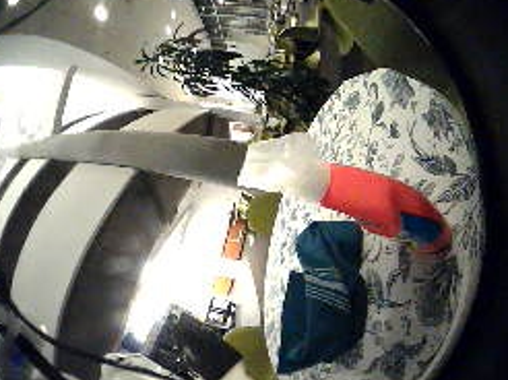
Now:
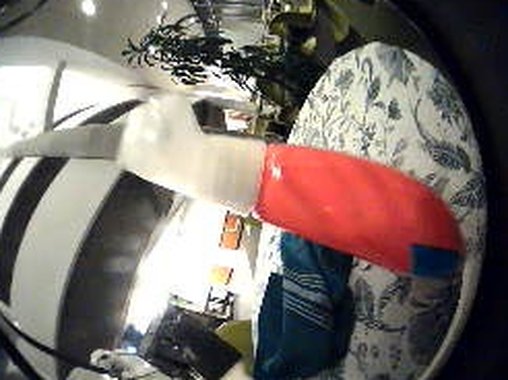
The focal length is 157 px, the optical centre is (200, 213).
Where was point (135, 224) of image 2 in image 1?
[140, 230]
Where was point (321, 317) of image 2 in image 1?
[341, 302]
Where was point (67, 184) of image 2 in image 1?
[74, 187]
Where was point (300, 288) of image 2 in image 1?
[320, 279]
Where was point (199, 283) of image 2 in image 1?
[199, 293]
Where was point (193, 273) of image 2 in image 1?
[194, 282]
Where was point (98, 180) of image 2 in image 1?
[106, 185]
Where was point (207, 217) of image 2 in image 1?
[209, 227]
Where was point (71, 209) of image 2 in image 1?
[77, 212]
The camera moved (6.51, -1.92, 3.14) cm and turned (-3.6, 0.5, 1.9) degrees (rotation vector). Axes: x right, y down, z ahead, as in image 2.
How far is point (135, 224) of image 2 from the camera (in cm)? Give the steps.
In image 1: (140, 230)
Lens distortion: small
Without the rotation = (140, 230) rotated by (3.6, -0.5, -1.9) degrees = (139, 222)
Disparity in x = 139 - 135 = 4 px, too small to triangulate
Depth ~ 272.6 cm
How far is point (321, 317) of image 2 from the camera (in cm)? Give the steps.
In image 1: (341, 302)
Lens distortion: too large to triangulate
Depth ~ 15.8 cm
